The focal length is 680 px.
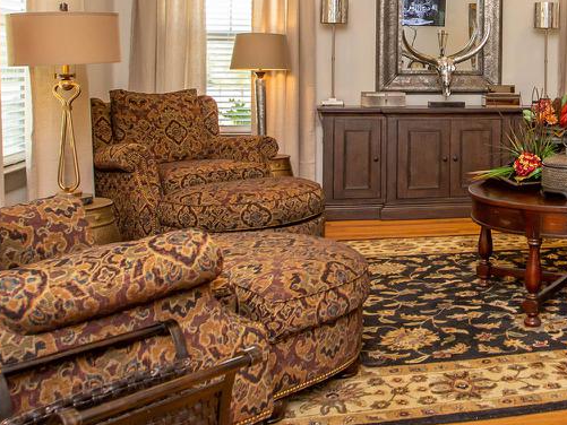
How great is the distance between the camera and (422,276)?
375cm

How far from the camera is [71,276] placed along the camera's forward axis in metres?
1.73

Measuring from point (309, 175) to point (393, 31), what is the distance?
1.37m

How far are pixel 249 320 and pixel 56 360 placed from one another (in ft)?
2.08

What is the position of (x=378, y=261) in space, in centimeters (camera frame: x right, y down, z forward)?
(57, 29, 407)

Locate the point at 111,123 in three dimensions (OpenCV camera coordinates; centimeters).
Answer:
(-105, -57, 451)

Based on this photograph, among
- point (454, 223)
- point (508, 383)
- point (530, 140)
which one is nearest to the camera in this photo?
point (508, 383)

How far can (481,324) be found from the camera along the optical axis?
3023mm

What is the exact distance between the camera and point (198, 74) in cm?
537

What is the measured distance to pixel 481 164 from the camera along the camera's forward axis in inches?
204

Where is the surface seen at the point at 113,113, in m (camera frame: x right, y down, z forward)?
(-1.04, -0.64, 4.52)

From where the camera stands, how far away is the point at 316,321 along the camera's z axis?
2365mm

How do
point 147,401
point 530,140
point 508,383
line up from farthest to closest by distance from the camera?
point 530,140, point 508,383, point 147,401

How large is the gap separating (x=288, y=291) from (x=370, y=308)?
1103 mm

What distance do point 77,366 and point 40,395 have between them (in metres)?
0.09

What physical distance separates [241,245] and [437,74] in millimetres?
3412

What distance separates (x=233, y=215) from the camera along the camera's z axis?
3747 millimetres

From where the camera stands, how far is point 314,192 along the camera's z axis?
3953 mm

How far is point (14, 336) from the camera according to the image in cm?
172

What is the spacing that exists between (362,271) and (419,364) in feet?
1.53

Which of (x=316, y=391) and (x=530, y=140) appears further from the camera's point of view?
(x=530, y=140)

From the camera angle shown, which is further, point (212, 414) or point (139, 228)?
point (139, 228)

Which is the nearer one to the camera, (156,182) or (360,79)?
(156,182)
